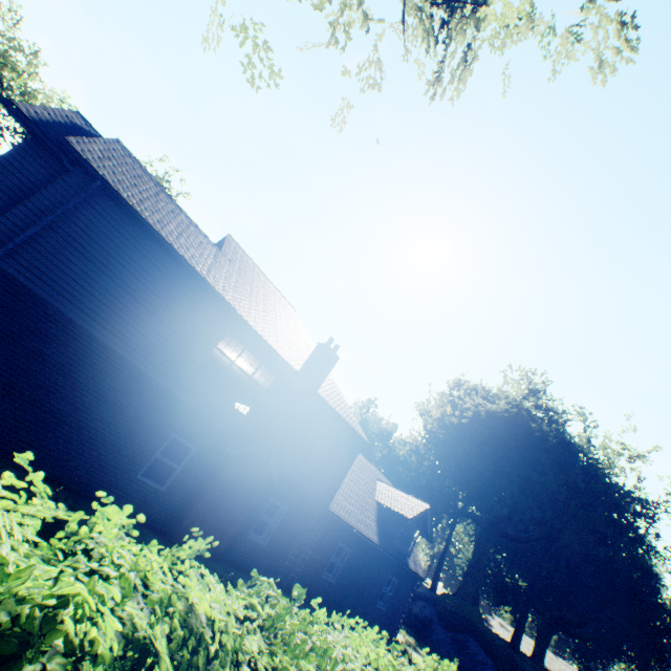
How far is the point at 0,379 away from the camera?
8.37 meters

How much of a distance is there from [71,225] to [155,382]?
4.95 meters

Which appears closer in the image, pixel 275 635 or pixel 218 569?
pixel 275 635

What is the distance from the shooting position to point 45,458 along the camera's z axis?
898cm

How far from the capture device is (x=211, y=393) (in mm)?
11820

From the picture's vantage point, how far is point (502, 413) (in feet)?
128

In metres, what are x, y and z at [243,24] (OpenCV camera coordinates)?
(-1.19, -4.04, 4.36)

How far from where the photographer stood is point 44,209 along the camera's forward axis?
8.80 metres

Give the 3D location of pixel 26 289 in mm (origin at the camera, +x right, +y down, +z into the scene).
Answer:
(-7945, -1174, 8633)

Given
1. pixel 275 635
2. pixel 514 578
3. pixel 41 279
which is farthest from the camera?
pixel 514 578

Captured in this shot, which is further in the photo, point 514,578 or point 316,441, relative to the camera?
point 514,578

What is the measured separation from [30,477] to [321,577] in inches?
641

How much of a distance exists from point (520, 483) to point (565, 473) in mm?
4999

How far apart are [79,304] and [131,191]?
3839 mm

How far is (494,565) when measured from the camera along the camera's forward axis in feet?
165

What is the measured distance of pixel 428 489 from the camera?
149ft

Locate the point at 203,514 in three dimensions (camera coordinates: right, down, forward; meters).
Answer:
(-4.38, 5.96, 11.18)

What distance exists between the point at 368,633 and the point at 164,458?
328 inches

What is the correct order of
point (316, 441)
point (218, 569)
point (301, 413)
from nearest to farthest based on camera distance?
point (218, 569)
point (301, 413)
point (316, 441)

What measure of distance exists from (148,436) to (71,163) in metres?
8.12

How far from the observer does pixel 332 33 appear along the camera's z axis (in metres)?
4.12

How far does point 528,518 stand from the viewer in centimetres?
4531
